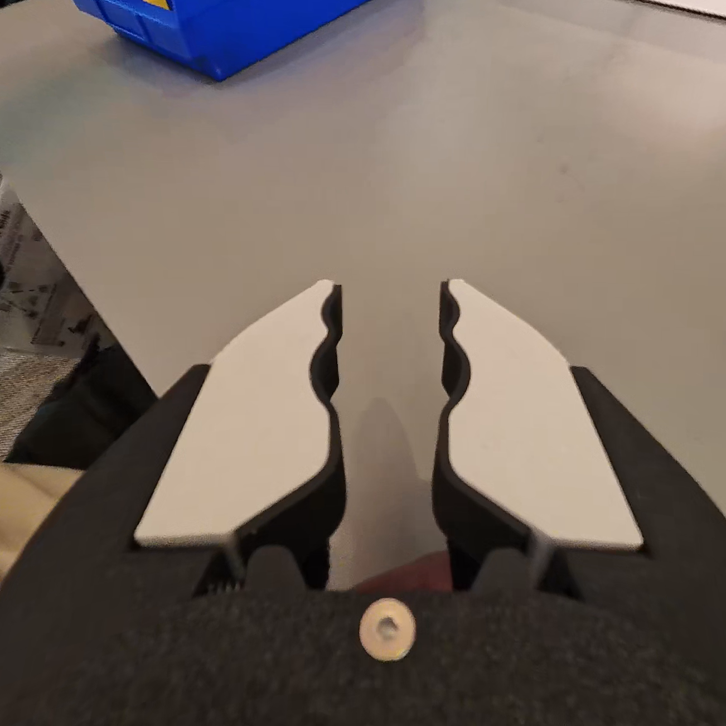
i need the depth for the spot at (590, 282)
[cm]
20.9 centimetres

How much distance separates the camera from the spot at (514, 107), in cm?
29.0 centimetres

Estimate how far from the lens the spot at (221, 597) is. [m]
0.056 metres

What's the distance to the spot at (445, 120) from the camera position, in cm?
29.3 centimetres

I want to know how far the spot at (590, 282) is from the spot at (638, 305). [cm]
2.4 centimetres

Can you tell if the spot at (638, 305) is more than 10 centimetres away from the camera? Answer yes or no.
Yes

